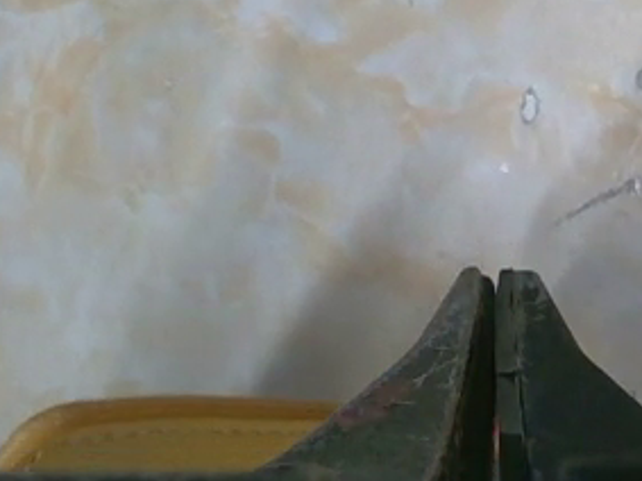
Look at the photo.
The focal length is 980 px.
[request] Depth order question: does pixel (x=89, y=264) come after pixel (x=566, y=184) going away from the camera? True or false?
[reply] True.
[request] Depth order question: does pixel (x=404, y=23) come after pixel (x=227, y=76) going away from the camera? True or false?
[reply] False.
[request] Depth order question: does pixel (x=280, y=46) come after pixel (x=541, y=250) going away from the camera? True or false?
[reply] True.
[request] Is pixel (x=250, y=53) less than 90 millimeters away from where the picture was taken? True or false?
[reply] False.
